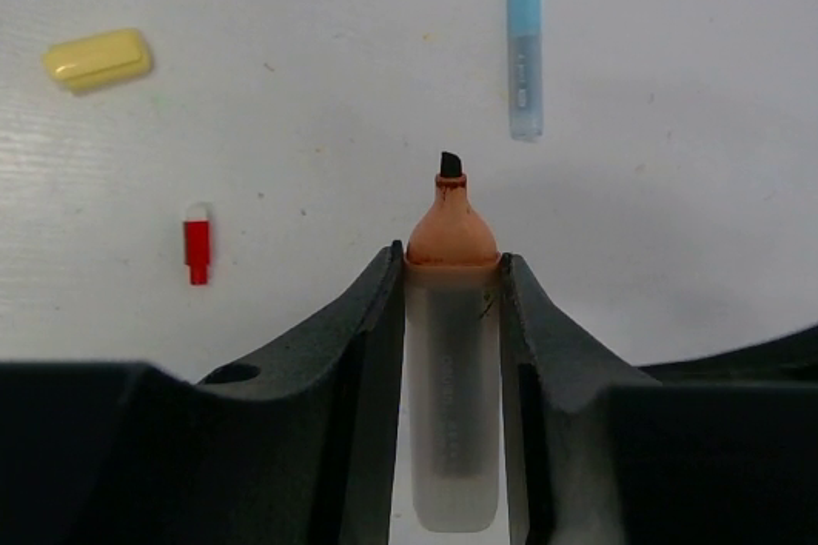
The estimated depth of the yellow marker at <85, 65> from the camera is 29.1 centimetres.
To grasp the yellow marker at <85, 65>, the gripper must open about 2.3 centimetres.
